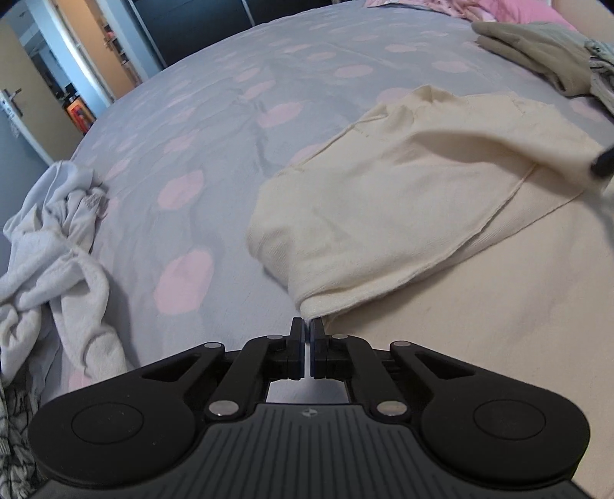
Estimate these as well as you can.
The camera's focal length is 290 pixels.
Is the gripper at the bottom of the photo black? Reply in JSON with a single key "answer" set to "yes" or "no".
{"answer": "yes"}
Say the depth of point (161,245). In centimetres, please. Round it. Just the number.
29
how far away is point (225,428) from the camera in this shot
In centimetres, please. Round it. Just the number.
5
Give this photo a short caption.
Robot gripper handling laundry on a bed
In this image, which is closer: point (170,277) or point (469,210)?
point (469,210)
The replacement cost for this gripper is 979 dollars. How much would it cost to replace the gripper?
979 dollars
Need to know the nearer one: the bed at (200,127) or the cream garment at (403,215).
cream garment
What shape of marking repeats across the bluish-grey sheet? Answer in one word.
dots
